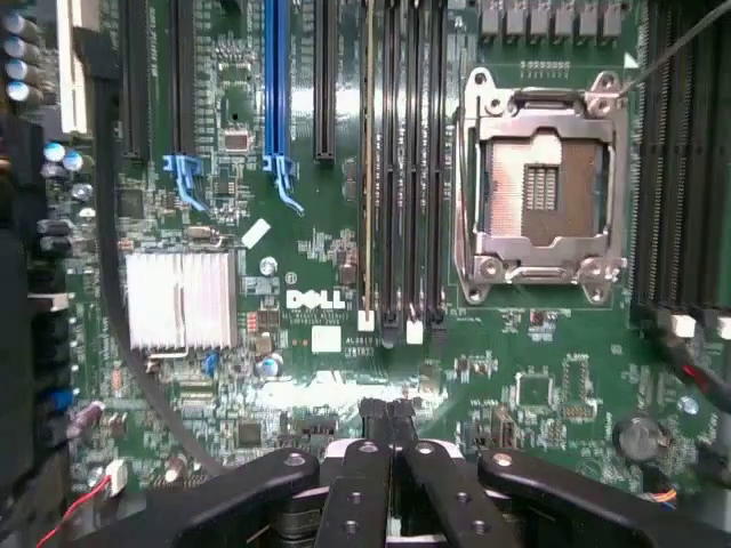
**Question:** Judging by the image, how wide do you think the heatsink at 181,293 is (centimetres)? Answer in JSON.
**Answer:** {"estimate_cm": 4.6}

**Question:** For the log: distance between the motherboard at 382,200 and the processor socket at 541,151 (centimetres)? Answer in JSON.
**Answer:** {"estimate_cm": 7.4}

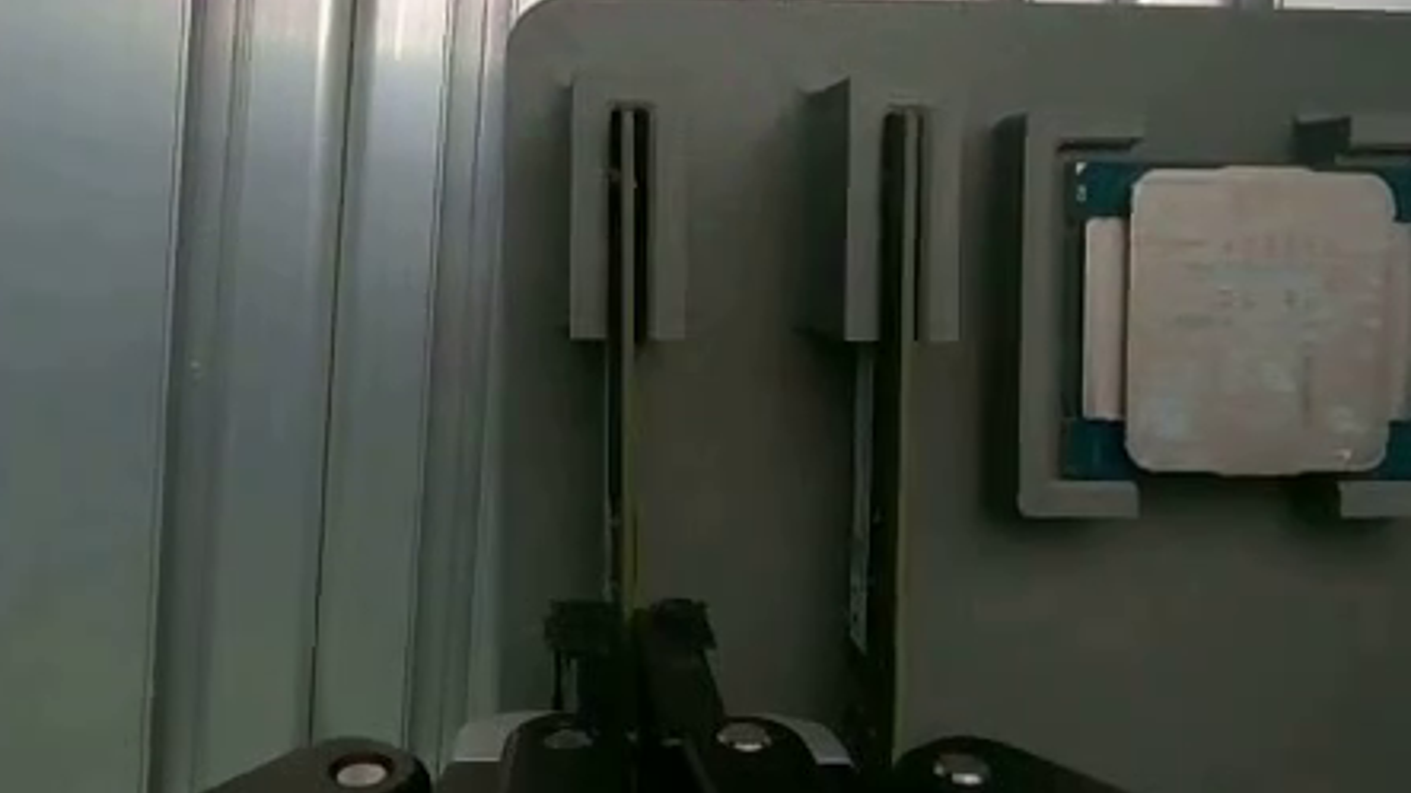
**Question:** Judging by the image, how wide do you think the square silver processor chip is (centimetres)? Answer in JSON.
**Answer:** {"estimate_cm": 3.9}

